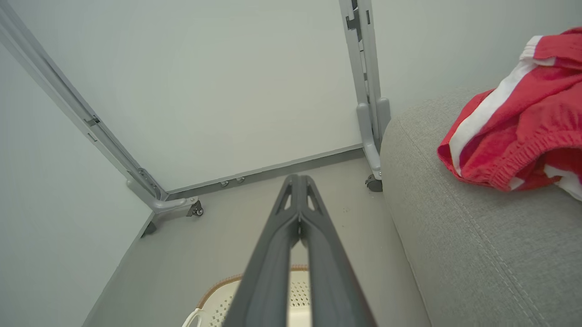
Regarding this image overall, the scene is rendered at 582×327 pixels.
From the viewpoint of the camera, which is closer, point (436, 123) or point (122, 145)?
point (436, 123)

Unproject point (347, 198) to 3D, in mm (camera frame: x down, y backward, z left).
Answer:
(121, -758, -192)

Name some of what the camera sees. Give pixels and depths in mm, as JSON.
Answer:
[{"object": "red clothing", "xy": [513, 131], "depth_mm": 223}, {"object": "basket", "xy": [222, 284], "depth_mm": 481}, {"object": "grey seat", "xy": [477, 235], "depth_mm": 231}]

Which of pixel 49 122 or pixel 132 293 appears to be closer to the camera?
pixel 49 122

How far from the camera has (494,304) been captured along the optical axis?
199 millimetres

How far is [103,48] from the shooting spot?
27.43 inches

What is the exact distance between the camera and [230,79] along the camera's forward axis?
2.425 ft

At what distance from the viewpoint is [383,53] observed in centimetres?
66.6

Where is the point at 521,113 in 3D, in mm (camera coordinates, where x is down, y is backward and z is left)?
(-50, -215, -233)

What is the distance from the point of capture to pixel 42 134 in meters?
0.632

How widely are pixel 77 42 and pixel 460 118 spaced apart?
1.051 metres

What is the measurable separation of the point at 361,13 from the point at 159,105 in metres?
0.732

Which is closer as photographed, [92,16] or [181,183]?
[92,16]

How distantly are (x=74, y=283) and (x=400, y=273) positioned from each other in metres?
0.896

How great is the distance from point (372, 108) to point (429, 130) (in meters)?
0.425

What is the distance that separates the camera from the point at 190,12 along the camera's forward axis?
631 millimetres

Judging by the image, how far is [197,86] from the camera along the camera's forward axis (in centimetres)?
75.8

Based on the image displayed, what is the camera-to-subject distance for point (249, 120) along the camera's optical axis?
821mm
